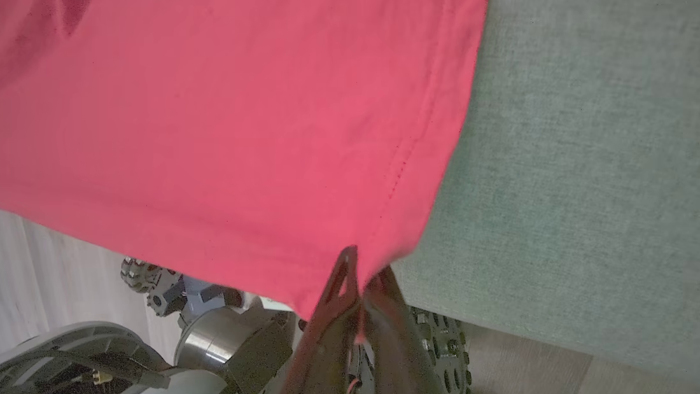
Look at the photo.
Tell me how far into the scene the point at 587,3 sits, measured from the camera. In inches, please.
4.9 in.
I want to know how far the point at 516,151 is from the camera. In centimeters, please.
I'd say 14.5 cm.
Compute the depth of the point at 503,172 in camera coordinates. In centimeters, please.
14.9 cm.
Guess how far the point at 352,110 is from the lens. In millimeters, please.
Looks like 153 mm.
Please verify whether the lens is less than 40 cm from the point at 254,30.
Yep
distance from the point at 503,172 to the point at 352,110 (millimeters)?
Around 77 mm, point to point.
